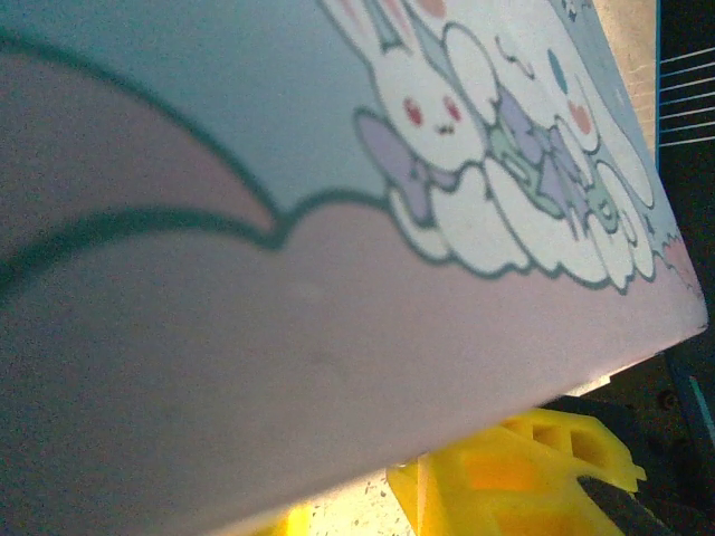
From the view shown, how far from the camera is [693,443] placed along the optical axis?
129mm

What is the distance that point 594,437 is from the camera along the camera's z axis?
4.89 inches

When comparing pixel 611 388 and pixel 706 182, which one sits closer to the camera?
pixel 611 388

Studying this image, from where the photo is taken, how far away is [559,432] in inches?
4.96

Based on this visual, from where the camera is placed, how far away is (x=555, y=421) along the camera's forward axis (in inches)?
5.02

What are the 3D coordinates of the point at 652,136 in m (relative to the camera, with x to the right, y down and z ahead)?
(0.364, -0.161, 0.530)

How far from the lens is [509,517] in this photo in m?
0.06

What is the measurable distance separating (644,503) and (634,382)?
0.05 m

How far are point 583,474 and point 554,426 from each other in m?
0.07

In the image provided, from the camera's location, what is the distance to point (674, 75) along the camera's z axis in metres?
0.57

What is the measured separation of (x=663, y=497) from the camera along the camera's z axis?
0.393ft

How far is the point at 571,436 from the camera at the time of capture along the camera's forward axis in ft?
0.41

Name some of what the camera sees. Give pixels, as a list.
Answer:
- pale blue rectangular tin box (223, 99)

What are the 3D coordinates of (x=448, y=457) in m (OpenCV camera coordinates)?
(0.014, 0.030, 0.067)

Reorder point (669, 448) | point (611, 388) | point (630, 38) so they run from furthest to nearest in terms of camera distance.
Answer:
point (630, 38) → point (611, 388) → point (669, 448)

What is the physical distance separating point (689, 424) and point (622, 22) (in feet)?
1.47

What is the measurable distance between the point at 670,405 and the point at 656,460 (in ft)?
0.07

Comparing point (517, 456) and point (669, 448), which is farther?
point (669, 448)
